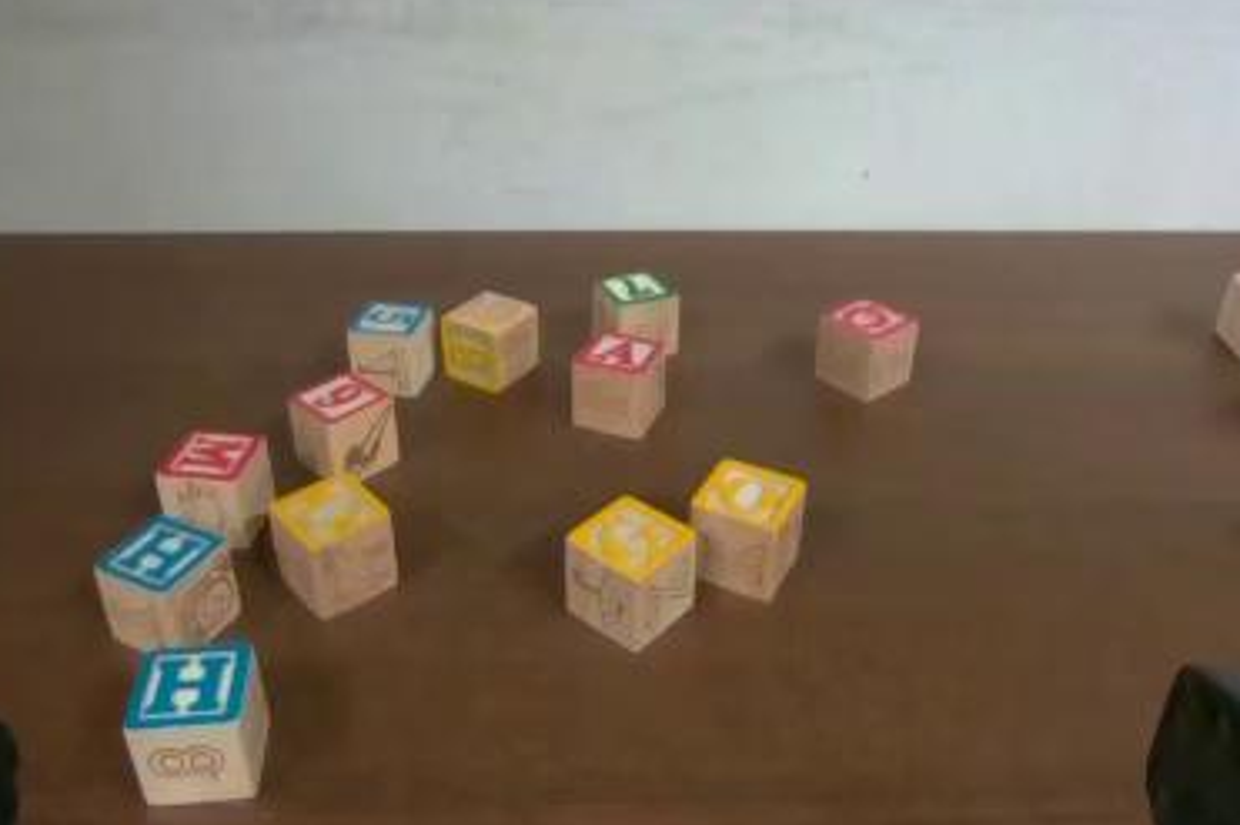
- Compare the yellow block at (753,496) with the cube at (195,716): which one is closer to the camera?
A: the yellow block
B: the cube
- B
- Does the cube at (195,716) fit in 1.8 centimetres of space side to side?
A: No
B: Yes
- A
